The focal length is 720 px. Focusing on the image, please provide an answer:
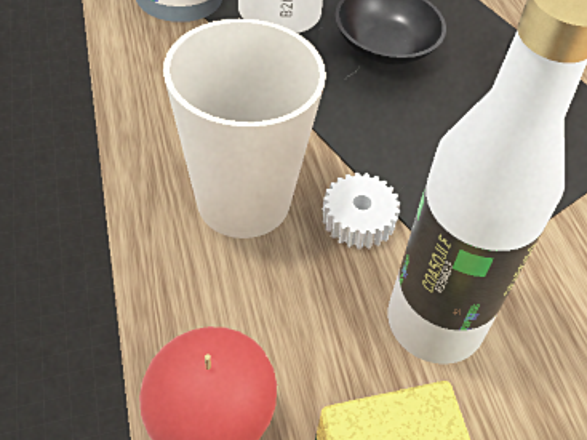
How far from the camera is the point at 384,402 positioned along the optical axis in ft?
1.171

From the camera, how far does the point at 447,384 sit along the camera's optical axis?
36.3 cm

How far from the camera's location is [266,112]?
449 millimetres

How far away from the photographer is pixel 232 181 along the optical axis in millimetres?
401

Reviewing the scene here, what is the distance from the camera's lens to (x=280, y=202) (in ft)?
1.429

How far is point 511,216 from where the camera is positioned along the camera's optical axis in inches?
11.78

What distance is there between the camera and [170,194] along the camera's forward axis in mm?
473

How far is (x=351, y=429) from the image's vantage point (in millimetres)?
349

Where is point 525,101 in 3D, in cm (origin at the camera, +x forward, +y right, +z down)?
(26.6, 8.9, -4.5)

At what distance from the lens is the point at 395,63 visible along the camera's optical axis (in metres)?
0.536
